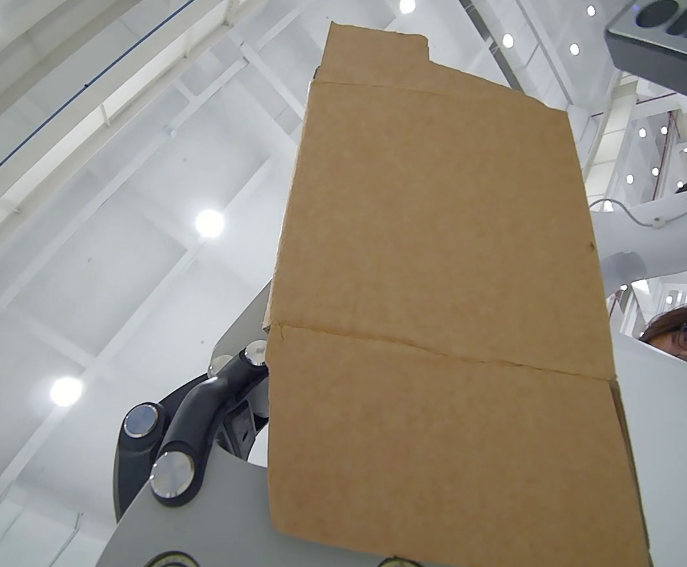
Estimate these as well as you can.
- closest between the point at (290,41) and the point at (504,32): the point at (290,41)
- closest between the point at (408,13) and the point at (93,534): the point at (93,534)
- closest between the point at (137,373) and the point at (451,19): the point at (137,373)
- sensor-to-point at (444,42) distance: 15 feet
- Euclidean distance the point at (93,534) to the point at (408,13): 26 feet
